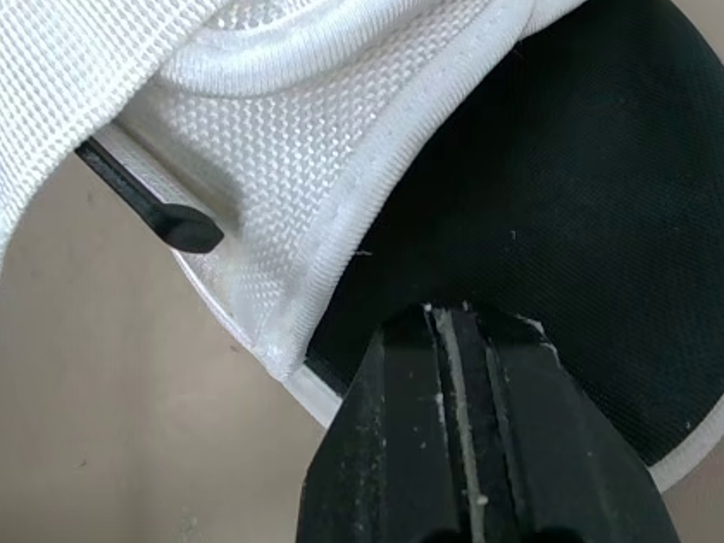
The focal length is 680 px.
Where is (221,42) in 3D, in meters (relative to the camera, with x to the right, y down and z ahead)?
(-0.018, -0.030, 0.088)

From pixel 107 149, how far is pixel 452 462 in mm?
62

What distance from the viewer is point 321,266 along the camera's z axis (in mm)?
91

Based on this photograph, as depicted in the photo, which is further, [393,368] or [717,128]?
[717,128]

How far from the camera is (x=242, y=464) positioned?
11.6 cm

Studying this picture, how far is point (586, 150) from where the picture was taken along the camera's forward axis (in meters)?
0.10

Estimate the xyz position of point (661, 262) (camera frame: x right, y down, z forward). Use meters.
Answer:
(0.044, -0.001, 0.097)

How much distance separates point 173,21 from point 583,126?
6.3 cm

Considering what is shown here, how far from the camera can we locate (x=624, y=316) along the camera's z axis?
95 millimetres

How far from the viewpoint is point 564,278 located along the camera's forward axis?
9.7cm

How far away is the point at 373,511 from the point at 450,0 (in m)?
0.07

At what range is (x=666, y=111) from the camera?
10.5 centimetres

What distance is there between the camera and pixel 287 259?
93mm

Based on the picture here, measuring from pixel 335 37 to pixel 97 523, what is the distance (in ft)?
0.29

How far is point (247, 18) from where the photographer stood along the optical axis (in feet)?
0.29

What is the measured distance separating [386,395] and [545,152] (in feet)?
0.18

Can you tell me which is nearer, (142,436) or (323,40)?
(323,40)

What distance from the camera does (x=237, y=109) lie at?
0.09 meters

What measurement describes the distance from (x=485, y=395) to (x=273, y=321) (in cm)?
3.8

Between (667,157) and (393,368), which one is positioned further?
(667,157)

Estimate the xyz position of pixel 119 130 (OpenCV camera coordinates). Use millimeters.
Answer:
(-34, -20, 95)
